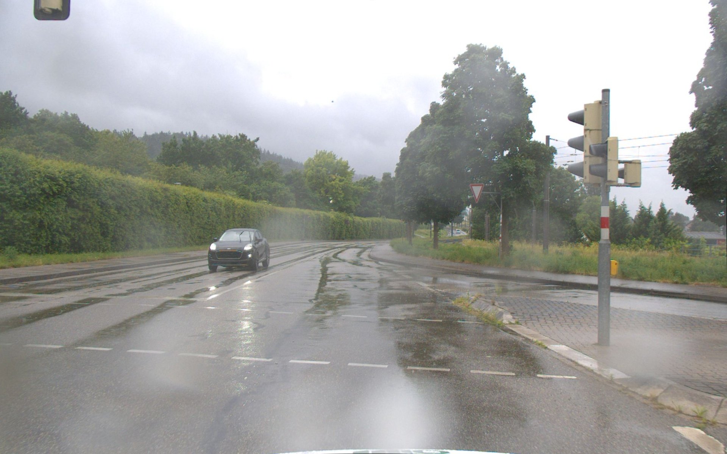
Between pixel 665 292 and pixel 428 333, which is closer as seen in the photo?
pixel 428 333

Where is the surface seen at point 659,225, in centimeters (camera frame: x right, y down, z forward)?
(3419, 22, 7214)

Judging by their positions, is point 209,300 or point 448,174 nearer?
point 209,300

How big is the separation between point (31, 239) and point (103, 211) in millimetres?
4541

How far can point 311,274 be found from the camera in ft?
68.1

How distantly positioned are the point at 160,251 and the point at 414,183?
49.5 ft

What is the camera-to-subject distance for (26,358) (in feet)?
22.9

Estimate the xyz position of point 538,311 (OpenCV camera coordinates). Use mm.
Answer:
(3044, 1526, 11031)

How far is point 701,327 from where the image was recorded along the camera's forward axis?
1018cm

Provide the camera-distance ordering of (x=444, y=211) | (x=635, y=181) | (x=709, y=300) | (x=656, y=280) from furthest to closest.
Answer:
(x=444, y=211), (x=656, y=280), (x=709, y=300), (x=635, y=181)

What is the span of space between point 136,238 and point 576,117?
28743 mm

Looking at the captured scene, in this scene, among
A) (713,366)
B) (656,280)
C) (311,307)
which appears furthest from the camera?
(656,280)

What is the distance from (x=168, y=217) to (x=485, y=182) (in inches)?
832

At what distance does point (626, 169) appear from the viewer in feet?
28.4

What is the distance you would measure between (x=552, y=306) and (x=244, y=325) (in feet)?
19.0

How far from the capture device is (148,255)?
3131 centimetres

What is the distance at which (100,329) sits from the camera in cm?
918

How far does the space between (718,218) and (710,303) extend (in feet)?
19.8

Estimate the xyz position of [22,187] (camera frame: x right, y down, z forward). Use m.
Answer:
(-13.72, -1.35, 24.20)

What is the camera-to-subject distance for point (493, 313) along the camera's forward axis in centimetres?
1122

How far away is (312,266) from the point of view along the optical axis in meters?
25.8

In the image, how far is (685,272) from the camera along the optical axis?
19.2m
